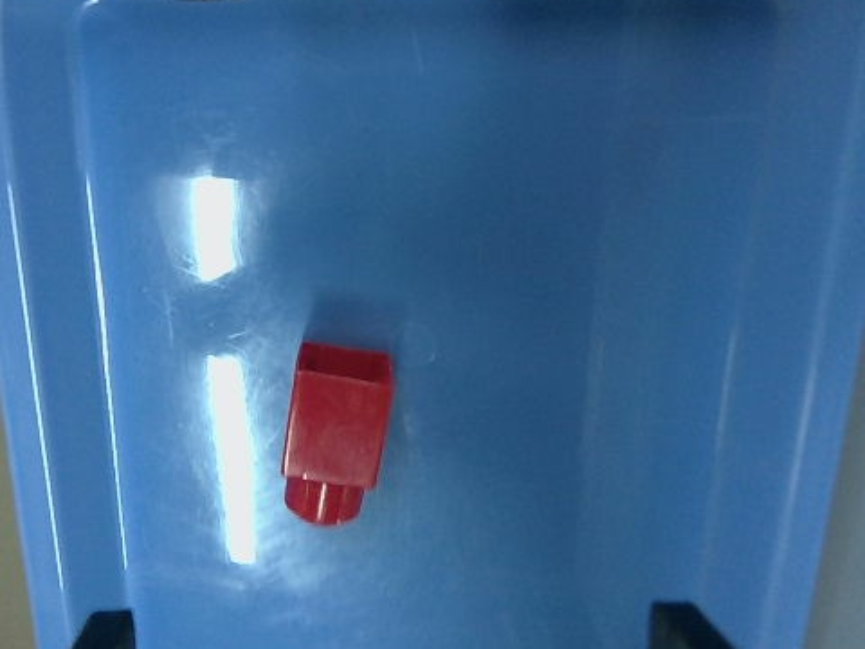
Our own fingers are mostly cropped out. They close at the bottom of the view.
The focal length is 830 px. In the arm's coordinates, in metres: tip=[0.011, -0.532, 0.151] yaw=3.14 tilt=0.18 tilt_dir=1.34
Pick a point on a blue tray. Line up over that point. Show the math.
Blue tray: at (552, 148)
Going straight down, the gripper lands at: (375, 416)
Gap right in the image ≈ 0.054 m
Gap up in the image ≈ 0.079 m
Image right, in the arm's axes = (cos(yaw), sin(yaw)) = (cos(3.14), sin(3.14)) = (-1.000, 0.002)
Image up, in the arm's axes = (-sin(yaw), cos(yaw)) = (-0.002, -1.000)
Move = gap right × image right + gap up × image up = 0.054 × (-1.000, 0.002) + 0.079 × (-0.002, -1.000) = (-0.054, -0.079) m
Target = tip + move = (0.011, -0.532) + (-0.054, -0.079) = (-0.043, -0.611) m
Length of the move = √((-0.054)² + (-0.079)²) = 0.096 m
Lined up to begin with (within 0.02 m)? 0.096 ≥ 0.02, so no
